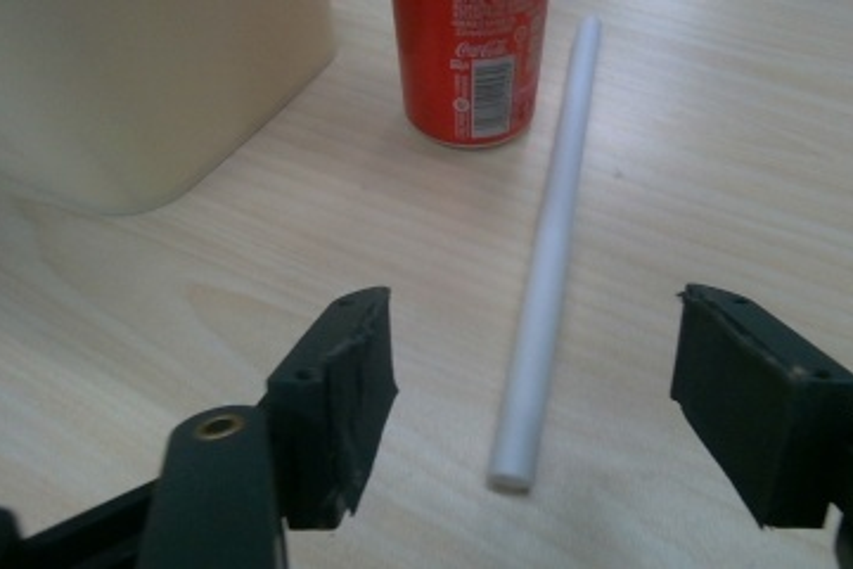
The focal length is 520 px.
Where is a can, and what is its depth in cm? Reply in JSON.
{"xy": [467, 41], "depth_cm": 17.2}
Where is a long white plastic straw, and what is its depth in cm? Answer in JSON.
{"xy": [520, 423], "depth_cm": 14.9}
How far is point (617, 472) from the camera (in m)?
0.148
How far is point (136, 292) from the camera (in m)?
0.174
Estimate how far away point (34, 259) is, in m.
0.179
